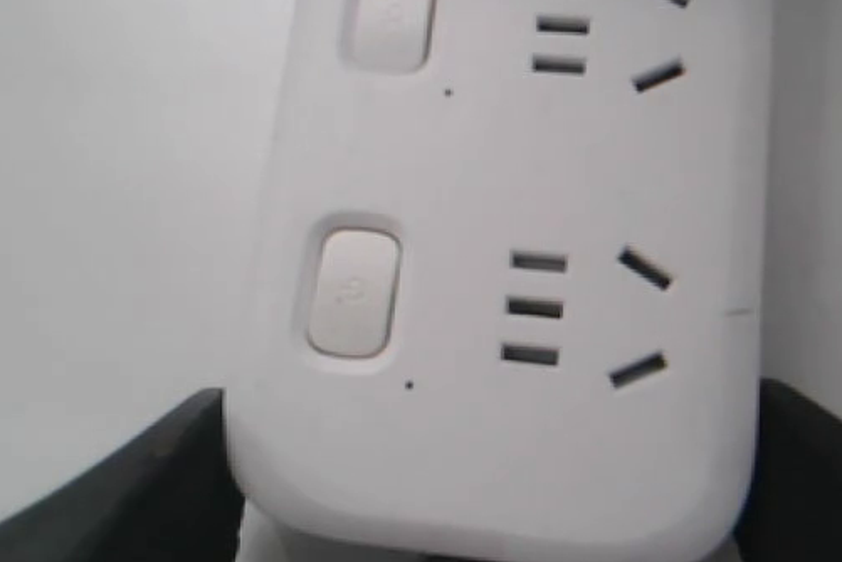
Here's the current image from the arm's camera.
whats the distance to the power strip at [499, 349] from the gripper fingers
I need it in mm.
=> ~22 mm.
